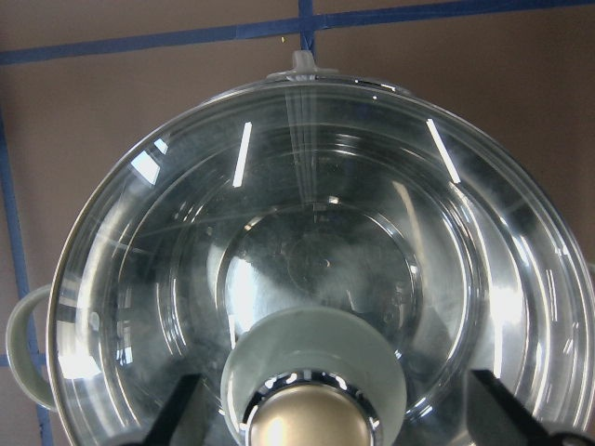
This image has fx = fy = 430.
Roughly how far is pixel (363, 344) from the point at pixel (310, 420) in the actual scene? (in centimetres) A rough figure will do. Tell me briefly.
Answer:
Looks like 3 cm.
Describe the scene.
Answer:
A wrist or gripper camera looks down on a round pot with a clear glass lid, which has a pale knob with a shiny metallic top. The pot sits on a brown surface marked with strips of blue tape. Dark gripper fingers show at the bottom edge of the view.
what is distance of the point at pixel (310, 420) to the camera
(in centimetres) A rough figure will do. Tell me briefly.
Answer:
It's about 13 cm away.
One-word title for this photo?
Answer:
Cookware
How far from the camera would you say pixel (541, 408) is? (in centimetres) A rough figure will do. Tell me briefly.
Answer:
19 cm.
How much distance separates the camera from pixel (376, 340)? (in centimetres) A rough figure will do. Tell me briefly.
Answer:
Maybe 16 cm.
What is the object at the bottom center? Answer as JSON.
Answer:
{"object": "lid knob"}
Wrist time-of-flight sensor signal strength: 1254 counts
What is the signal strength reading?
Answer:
1254 counts
